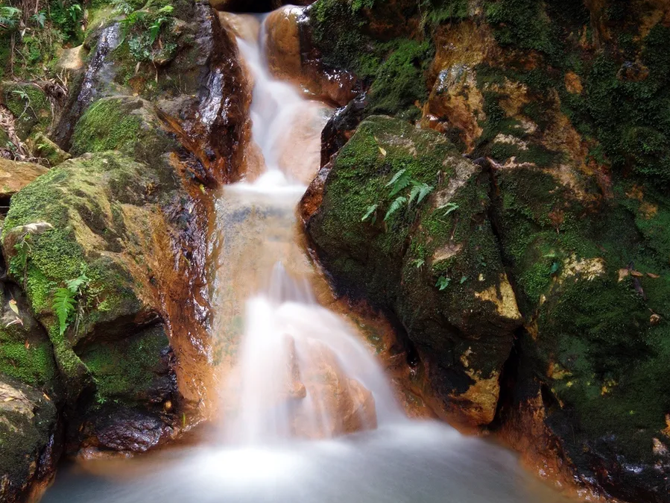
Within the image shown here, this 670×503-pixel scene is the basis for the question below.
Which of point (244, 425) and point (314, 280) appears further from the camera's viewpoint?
point (314, 280)

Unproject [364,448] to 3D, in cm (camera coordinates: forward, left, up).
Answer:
(513, -27, -187)

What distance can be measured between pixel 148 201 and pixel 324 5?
5.41 metres

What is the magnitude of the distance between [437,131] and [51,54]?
605 centimetres

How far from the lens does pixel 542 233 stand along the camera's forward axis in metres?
5.06

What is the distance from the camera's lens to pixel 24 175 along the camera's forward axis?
228 inches

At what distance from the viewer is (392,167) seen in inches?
228

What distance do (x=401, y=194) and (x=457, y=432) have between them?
8.13ft

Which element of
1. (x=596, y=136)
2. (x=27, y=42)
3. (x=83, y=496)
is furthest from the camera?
(x=27, y=42)

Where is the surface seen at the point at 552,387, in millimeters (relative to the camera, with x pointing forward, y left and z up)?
(4772, -1890, -1182)

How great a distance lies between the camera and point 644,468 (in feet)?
14.1

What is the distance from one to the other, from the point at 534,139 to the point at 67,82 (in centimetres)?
650

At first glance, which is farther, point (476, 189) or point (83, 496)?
point (476, 189)

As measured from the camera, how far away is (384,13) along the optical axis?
8.20 metres

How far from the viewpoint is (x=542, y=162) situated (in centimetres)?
517

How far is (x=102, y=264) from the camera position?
15.4 feet

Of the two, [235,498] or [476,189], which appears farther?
[476,189]

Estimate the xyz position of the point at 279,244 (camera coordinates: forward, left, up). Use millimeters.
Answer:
(6570, 696, 92)

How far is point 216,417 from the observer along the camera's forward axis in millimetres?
5131

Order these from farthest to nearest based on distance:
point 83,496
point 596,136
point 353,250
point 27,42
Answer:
point 27,42 → point 353,250 → point 596,136 → point 83,496

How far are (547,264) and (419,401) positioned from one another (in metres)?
1.99

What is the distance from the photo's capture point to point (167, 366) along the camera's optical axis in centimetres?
487

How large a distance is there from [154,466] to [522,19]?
5.42m
